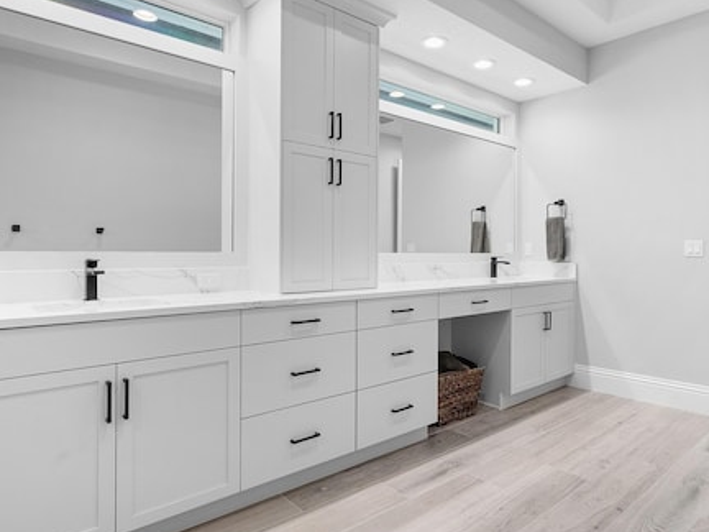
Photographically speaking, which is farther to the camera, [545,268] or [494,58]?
[545,268]

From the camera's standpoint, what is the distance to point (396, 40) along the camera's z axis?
3.13 m

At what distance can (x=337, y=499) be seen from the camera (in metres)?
2.23

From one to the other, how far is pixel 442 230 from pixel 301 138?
1.55m

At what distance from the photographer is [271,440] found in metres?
2.19

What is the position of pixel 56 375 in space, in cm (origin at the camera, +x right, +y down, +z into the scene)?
(-93, 34, 172)

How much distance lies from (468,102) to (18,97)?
9.42ft

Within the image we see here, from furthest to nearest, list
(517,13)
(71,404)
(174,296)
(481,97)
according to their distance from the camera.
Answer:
(481,97) > (517,13) > (174,296) > (71,404)

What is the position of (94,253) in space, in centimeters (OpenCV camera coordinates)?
(-111, -6, 231)

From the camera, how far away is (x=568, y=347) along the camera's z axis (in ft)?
12.2

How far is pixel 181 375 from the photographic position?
1.95 metres

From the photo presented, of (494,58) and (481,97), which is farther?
(481,97)

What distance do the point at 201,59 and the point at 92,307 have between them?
1.35 metres

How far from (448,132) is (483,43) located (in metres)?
0.76

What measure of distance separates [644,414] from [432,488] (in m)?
1.74

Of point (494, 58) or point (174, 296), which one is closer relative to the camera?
point (174, 296)

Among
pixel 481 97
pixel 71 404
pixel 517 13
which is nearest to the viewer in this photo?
pixel 71 404

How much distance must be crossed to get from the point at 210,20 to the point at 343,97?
0.78 meters

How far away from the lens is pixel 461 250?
384 centimetres

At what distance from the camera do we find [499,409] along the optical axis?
331 cm

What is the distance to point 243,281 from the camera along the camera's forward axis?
268 cm

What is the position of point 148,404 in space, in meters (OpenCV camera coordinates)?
(-0.71, 0.48, 1.88)

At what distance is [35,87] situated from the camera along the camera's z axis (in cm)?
220
